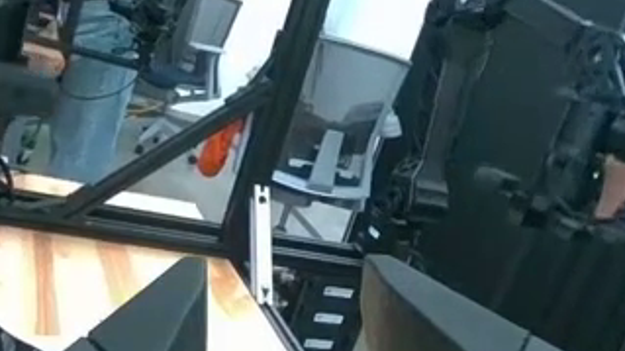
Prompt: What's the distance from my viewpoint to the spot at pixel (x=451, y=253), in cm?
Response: 259.3 cm

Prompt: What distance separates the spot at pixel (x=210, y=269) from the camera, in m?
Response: 0.775 m

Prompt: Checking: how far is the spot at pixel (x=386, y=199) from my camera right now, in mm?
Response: 912 mm

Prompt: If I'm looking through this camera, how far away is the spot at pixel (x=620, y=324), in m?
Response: 1.946 m

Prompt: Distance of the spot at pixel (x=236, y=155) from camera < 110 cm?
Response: yes

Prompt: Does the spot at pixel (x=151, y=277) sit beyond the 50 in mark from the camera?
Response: no

